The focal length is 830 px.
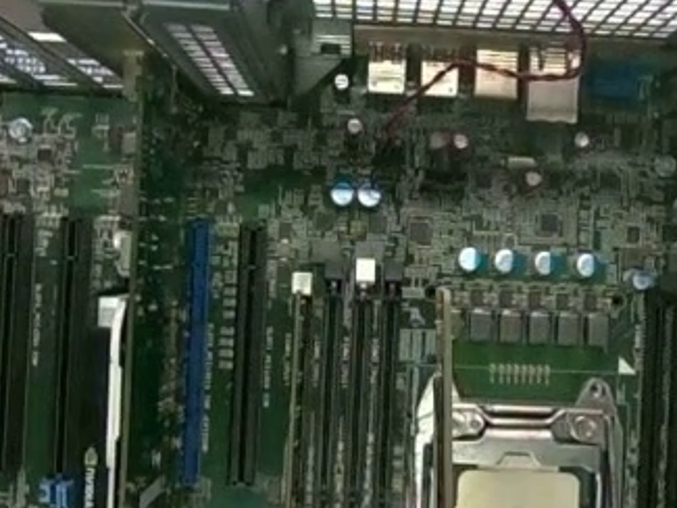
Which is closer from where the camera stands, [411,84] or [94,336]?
[94,336]

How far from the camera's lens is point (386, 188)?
0.959ft

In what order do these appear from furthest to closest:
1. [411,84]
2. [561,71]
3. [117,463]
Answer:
[411,84], [561,71], [117,463]

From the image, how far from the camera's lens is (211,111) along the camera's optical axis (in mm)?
294

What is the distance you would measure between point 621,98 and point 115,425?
201 mm

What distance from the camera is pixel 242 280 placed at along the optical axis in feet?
0.949

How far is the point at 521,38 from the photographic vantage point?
0.847ft

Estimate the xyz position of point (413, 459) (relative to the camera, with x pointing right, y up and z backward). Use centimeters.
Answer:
(2.6, -7.2, -28.9)

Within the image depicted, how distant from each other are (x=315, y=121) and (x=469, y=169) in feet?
0.188

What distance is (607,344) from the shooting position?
0.947 ft

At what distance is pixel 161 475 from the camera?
0.835ft

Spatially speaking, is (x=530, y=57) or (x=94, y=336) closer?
(x=94, y=336)

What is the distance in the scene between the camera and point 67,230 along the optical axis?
28.7 cm

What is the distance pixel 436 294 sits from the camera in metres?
0.290

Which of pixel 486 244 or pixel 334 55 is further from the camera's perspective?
pixel 486 244

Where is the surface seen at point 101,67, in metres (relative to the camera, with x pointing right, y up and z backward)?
(-0.073, 0.058, -0.260)

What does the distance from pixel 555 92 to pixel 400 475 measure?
0.141 meters

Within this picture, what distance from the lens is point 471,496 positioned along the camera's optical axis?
11.09 inches

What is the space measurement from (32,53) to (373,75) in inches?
4.17

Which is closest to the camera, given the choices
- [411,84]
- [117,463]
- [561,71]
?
[117,463]

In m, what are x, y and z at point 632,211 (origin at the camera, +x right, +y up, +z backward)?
(0.105, 0.015, -0.290)

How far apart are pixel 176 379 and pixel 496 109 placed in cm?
13.9

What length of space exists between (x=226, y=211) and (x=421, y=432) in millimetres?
104
